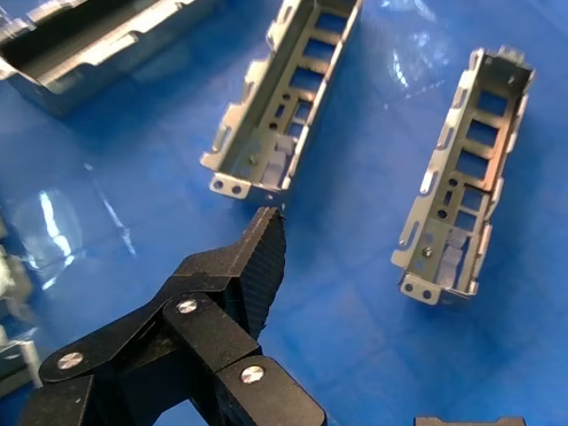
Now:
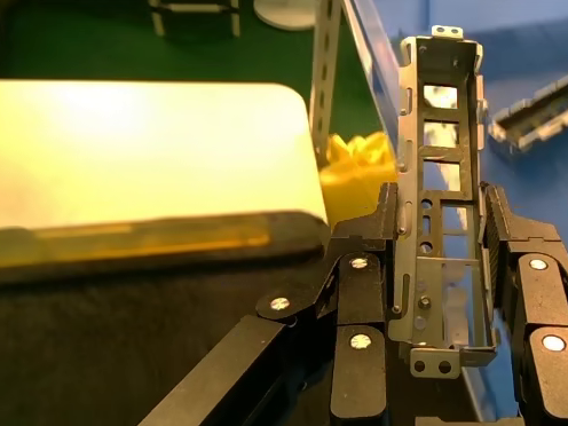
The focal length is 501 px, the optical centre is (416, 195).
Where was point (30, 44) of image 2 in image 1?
out of view
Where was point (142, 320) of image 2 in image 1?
out of view
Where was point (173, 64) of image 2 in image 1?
out of view
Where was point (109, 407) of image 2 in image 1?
out of view
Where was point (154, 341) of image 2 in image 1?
out of view
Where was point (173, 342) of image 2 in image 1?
out of view
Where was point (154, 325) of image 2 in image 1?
out of view
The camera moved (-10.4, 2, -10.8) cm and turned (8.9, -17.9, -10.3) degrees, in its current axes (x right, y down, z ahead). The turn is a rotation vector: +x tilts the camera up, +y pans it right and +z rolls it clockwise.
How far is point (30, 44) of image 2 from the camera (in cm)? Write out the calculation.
Match in image 1: out of view, so can't triangulate
Depth by eye ≈ 151.8 cm
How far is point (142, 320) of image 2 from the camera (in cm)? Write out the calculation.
Match in image 1: out of view, so can't triangulate
Depth by eye ≈ 41.0 cm
